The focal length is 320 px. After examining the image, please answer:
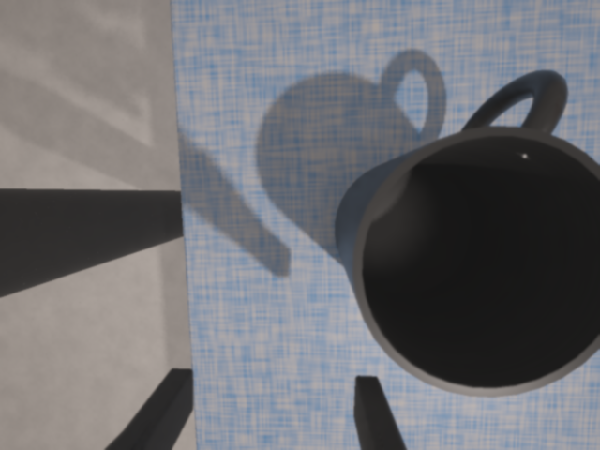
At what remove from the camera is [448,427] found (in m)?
0.215

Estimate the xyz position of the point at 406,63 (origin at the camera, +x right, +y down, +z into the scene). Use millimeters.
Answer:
(64, -97, 194)

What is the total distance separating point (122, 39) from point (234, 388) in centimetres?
100.6

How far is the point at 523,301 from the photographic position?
0.449ft

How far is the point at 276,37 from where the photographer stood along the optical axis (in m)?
0.196

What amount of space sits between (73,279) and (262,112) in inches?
40.32

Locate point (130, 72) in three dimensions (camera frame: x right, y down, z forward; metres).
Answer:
(-0.466, -0.419, 0.889)

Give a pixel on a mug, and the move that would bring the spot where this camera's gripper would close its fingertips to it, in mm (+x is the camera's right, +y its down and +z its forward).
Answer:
[481, 249], offset (113, -51, 59)

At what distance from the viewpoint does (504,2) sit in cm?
18.8

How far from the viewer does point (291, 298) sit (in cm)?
21.2

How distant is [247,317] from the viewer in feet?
0.705

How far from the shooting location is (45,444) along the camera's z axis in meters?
1.019

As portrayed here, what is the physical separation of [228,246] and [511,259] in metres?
0.158

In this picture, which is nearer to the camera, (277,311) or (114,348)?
(277,311)

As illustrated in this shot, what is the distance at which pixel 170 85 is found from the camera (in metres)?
0.887

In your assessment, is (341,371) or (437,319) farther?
(341,371)

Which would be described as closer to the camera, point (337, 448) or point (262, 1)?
point (262, 1)

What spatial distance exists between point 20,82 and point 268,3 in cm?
108.1
